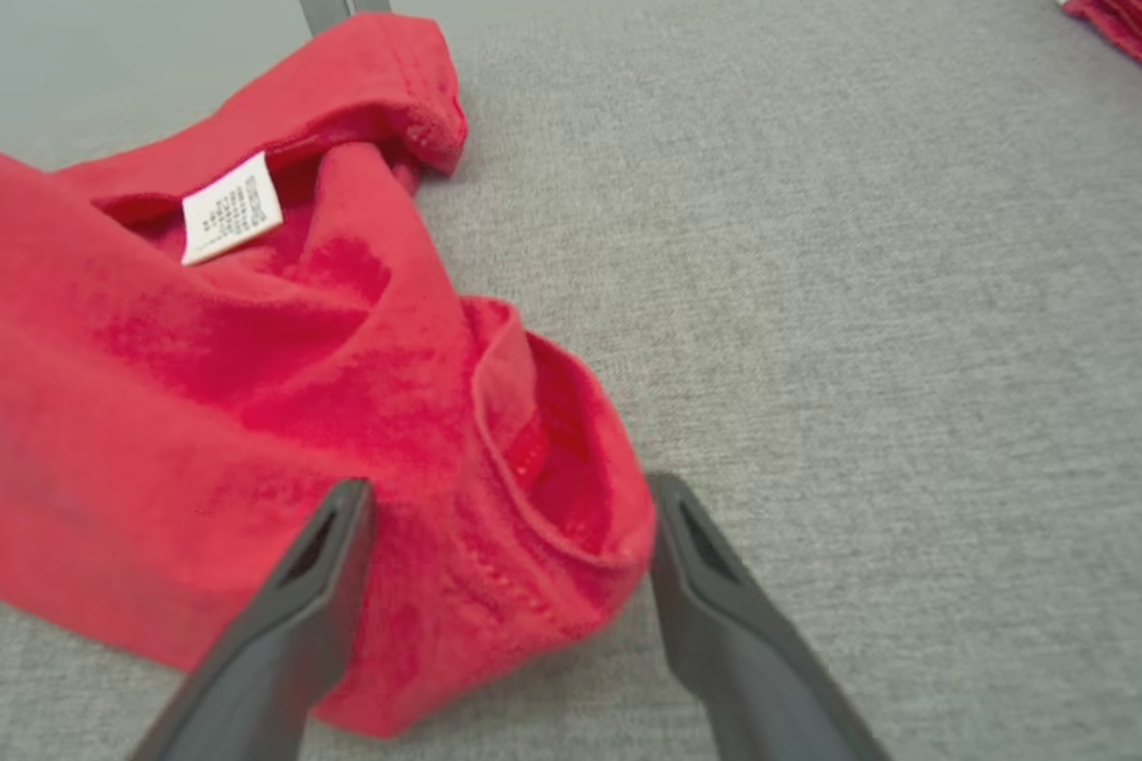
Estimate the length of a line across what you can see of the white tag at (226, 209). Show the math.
Real size ≈ 2.5 cm
Endpoints: (186, 230), (272, 187)
Apparent size = √((272 - 186)² + (230 - 187)²) = 96 px
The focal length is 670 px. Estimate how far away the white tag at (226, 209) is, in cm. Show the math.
Distance = focal length × real size / apparent size = 670 × 2.5 / 96 = 17.4 cm
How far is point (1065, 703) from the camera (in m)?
0.09
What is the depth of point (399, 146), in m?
0.19
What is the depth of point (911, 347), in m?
0.13
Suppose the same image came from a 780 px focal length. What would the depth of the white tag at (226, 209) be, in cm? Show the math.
Distance = focal length × real size / apparent size = 780 × 2.5 / 96 = 20.3 cm
